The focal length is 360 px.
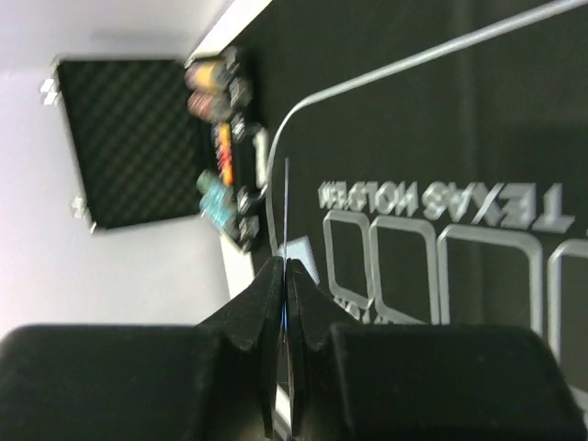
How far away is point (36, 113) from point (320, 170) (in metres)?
0.59

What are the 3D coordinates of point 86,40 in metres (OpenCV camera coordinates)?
(-0.332, -0.289, 0.579)

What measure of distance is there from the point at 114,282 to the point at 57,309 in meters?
0.11

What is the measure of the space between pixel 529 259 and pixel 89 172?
654 millimetres

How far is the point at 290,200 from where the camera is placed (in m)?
0.47

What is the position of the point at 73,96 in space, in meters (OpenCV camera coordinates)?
(-0.354, -0.198, 0.578)

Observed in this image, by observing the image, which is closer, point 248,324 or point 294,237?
point 248,324

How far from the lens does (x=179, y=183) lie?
708 mm

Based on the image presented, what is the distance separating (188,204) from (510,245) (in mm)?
614

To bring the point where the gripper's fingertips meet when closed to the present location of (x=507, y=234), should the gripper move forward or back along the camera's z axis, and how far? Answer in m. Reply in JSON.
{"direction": "forward", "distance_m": 0.077}

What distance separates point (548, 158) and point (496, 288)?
9.0 centimetres

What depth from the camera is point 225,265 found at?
803mm

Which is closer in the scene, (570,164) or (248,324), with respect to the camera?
(248,324)

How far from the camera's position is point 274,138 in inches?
18.70

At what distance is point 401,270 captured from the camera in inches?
12.48

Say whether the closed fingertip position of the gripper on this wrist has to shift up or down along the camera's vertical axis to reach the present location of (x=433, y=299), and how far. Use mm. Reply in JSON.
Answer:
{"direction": "down", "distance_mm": 46}

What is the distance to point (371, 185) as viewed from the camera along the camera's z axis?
1.078 ft

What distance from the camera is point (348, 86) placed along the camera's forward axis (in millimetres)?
328

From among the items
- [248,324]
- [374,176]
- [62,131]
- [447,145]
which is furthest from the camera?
[62,131]

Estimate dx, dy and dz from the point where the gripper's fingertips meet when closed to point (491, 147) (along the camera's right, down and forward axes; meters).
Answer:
(0.128, -0.064, 0.075)

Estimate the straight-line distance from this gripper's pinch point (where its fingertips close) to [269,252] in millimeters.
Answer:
420

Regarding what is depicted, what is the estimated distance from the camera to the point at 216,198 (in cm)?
62.6

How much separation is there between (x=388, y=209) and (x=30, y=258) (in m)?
0.69

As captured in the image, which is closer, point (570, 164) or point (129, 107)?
point (570, 164)

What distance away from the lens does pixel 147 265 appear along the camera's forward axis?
2.557 feet

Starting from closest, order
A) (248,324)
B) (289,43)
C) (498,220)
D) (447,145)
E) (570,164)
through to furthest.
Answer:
(248,324) < (570,164) < (498,220) < (447,145) < (289,43)

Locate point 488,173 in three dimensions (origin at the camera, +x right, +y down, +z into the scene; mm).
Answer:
(125, -29, 229)
